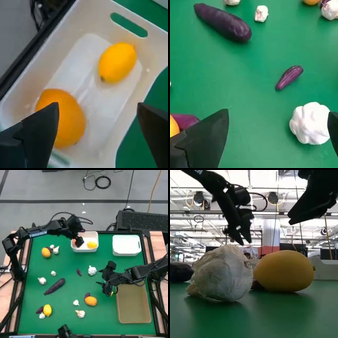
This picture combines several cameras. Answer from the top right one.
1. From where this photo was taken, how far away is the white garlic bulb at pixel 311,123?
8.2 in or so.
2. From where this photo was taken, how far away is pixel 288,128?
9.8 in or so.
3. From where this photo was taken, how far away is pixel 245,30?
12.6 in or so.
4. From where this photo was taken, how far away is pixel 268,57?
12.9 in or so.
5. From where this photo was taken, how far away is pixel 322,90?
11.4 in or so.
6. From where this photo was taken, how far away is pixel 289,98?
10.9 in or so.
